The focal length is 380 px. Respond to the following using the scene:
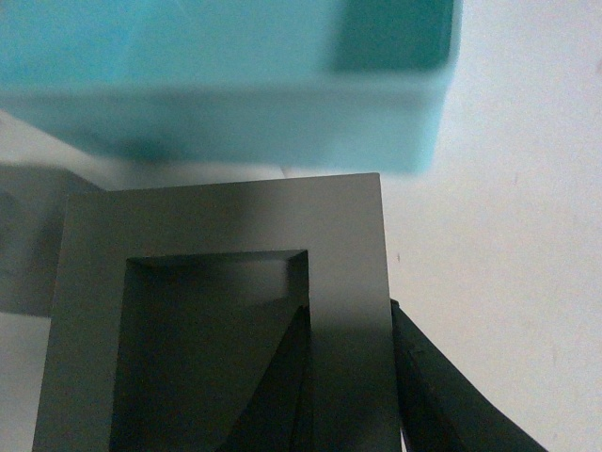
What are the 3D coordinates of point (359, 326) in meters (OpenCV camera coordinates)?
(0.014, 0.022, 0.088)

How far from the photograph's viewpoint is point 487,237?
224 mm

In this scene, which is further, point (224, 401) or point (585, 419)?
point (585, 419)

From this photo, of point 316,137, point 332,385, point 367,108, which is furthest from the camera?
point 316,137

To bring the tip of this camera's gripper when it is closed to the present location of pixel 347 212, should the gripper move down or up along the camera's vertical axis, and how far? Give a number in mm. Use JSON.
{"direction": "up", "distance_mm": 27}

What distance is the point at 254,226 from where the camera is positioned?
9.7 centimetres

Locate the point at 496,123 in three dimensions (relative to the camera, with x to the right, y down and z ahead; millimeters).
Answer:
(129, -71, 246)

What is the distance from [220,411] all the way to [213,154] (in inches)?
8.27

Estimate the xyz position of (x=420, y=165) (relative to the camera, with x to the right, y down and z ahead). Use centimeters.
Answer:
(7.5, -4.1, 23.6)

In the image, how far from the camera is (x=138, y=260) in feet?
0.33

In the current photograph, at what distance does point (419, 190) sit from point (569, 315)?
4.27 inches

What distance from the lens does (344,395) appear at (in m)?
0.08

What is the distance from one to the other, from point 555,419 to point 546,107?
0.607 ft

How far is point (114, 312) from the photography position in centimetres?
9.5

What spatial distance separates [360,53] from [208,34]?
0.505 feet

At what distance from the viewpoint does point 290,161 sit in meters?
0.26

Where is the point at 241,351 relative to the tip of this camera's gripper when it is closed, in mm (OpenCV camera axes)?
(-25, 11, 4)

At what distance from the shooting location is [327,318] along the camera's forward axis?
3.51 inches

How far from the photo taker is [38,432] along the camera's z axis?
0.09 m

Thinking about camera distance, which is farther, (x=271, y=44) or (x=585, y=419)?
(x=271, y=44)

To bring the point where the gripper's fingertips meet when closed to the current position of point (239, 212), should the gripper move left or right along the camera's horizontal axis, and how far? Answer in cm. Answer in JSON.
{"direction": "left", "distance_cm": 2.4}

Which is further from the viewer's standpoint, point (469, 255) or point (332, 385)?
point (469, 255)

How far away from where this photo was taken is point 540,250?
21.4 cm

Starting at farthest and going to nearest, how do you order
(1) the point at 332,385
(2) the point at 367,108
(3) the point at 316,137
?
1. (3) the point at 316,137
2. (2) the point at 367,108
3. (1) the point at 332,385

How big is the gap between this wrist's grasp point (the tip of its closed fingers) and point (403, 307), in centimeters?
13.8

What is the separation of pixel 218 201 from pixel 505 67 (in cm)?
25.0
